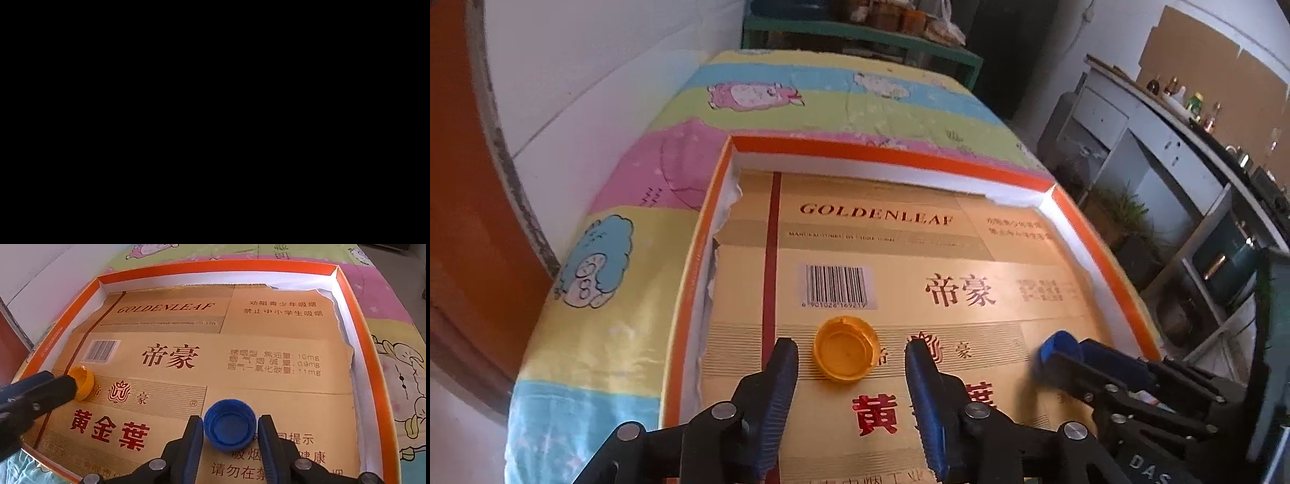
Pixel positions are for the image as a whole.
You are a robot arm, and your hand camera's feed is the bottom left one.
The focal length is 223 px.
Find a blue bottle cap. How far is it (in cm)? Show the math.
Position in the image: (230, 424)
Edges: (229, 399), (229, 452)
Size in the image = 452 − 399 = 53 px
True size ≈ 3.1 cm
Distance from the camera = focal length × true size ÷ size in the image = 223 × 3.1 ÷ 53 = 13.0 cm
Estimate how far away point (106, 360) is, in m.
0.18
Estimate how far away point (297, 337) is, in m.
0.17
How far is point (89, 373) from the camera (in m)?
0.16
